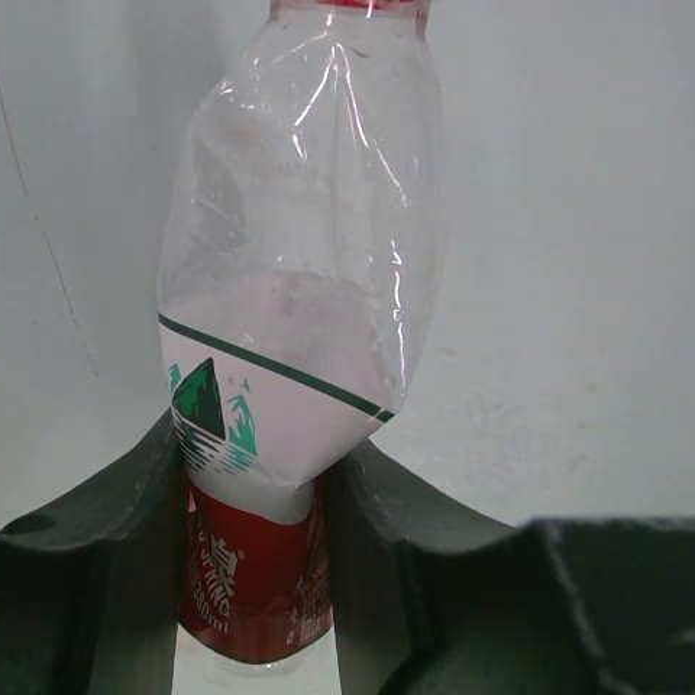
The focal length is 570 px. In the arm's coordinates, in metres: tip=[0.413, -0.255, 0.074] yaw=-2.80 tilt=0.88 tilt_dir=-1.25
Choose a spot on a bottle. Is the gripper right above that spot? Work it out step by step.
Bottle: at (304, 254)
Where the gripper would land: (258, 418)
Offset right in the picture ≈ 0.010 m
Offset up in the picture ≈ 0.036 m
Picture right, in the arm's axes = (cos(yaw), sin(yaw)) = (cos(-2.80), sin(-2.80)) = (-0.942, -0.335)
Picture up, in the arm's axes = (-sin(yaw), cos(yaw)) = (0.335, -0.942)
Move = offset right × picture right + offset up × picture up = 0.010 × (-0.942, -0.335) + 0.036 × (0.335, -0.942) = (0.003, -0.037) m
Goal = tip + move = (0.413, -0.255) + (0.003, -0.037) = (0.416, -0.292) m
Distance to move = √(0.003² + (-0.037)²) = 0.037 m
Lined up (within 0.02 m)? 0.037 ≥ 0.02, so no
